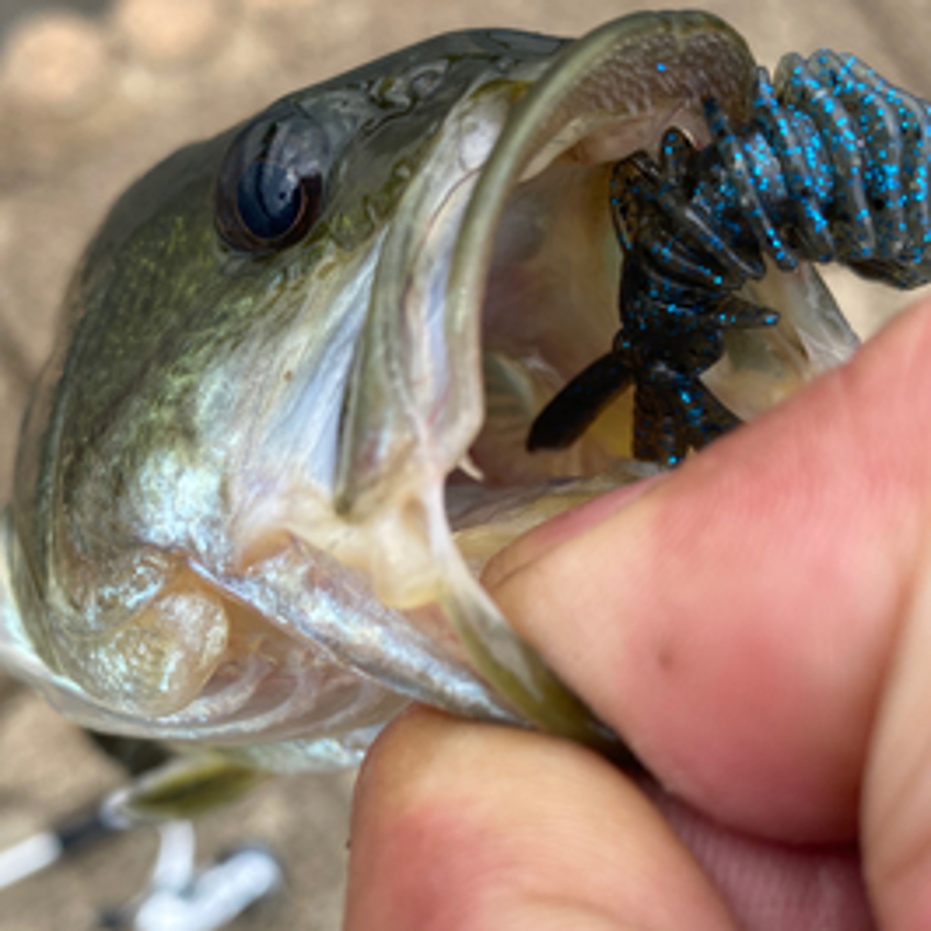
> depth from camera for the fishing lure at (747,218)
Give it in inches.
about 6.2 in
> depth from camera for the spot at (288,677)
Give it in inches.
about 8.0 in
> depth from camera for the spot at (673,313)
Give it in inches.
about 6.5 in
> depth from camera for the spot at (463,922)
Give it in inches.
about 5.0 in
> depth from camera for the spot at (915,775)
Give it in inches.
about 5.1 in
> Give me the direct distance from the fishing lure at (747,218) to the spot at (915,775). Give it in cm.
about 5.7 cm
